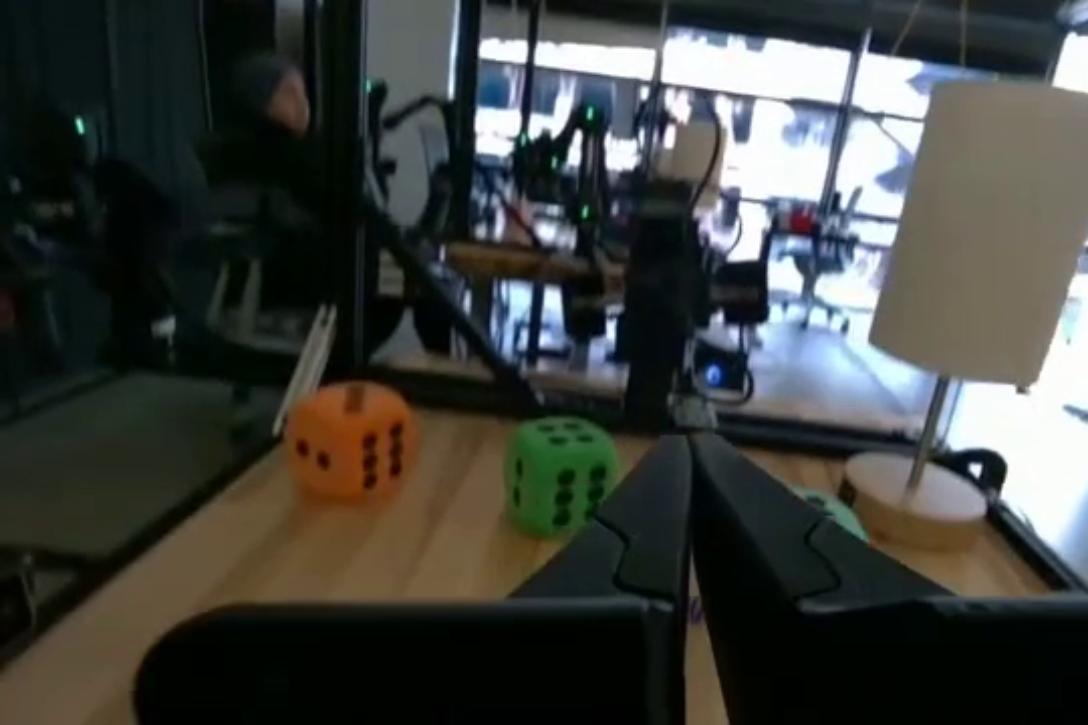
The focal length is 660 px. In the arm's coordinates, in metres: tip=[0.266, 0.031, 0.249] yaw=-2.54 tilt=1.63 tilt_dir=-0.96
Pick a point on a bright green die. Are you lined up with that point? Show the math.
Bright green die: at (559, 464)
Where the gripper would land, going straight down: below the image
Error right in the image: about -0.059 m
Error up in the image: about 0.385 m
Image right, in the arm's axes = (cos(yaw), sin(yaw)) = (cos(-2.54), sin(-2.54)) = (-0.824, -0.566)
Image up, in the arm's axes = (-sin(yaw), cos(yaw)) = (0.566, -0.824)
Move = error right * image right + error up * image up = -0.059 * (-0.824, -0.566) + 0.385 * (0.566, -0.824) = (0.267, -0.284) m
New position = tip + move = (0.266, 0.031) + (0.267, -0.284) = (0.533, -0.253) m
Distance to move = sqrt(0.267^2 + (-0.284)^2) = 0.390 m
Lined up (within 0.02 m)? 0.390 >= 0.02, so no
